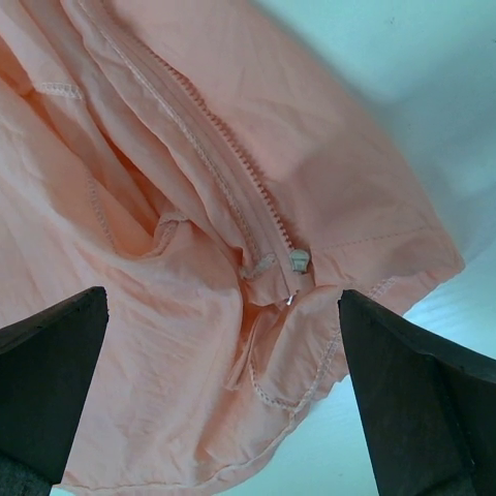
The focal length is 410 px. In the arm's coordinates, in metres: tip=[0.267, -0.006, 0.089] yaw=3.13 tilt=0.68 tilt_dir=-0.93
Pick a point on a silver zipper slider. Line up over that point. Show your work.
Silver zipper slider: at (301, 257)
Going straight down, the gripper lands at: (287, 240)
Offset right in the picture ≈ 0.007 m
Offset up in the picture ≈ -0.008 m
Picture right, in the arm's axes = (cos(yaw), sin(yaw)) = (cos(3.13), sin(3.13)) = (-1.000, 0.012)
Picture up, in the arm's axes = (-sin(yaw), cos(yaw)) = (-0.012, -1.000)
Move = offset right × picture right + offset up × picture up = 0.007 × (-1.000, 0.012) + (-0.008) × (-0.012, -1.000) = (-0.007, 0.008) m
New position = tip + move = (0.267, -0.006) + (-0.007, 0.008) = (0.260, 0.002) m
Length of the move = √((-0.007)² + 0.008²) = 0.011 m
Lined up before moving (within 0.02 m)? 0.011 < 0.02, so yes
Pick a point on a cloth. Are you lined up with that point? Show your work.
Cloth: at (158, 152)
Going straight down, the gripper lands at: (287, 240)
Offset right in the picture ≈ -0.064 m
Offset up in the picture ≈ 0.043 m
Picture right, in the arm's axes = (cos(yaw), sin(yaw)) = (cos(3.13), sin(3.13)) = (-1.000, 0.012)
Picture up, in the arm's axes = (-sin(yaw), cos(yaw)) = (-0.012, -1.000)
Move = offset right × picture right + offset up × picture up = -0.064 × (-1.000, 0.012) + 0.043 × (-0.012, -1.000) = (0.063, -0.044) m
New position = tip + move = (0.267, -0.006) + (0.063, -0.044) = (0.330, -0.050) m
Length of the move = √(0.063² + (-0.044)²) = 0.077 m
Lined up (within 0.02 m)? 0.077 ≥ 0.02, so no
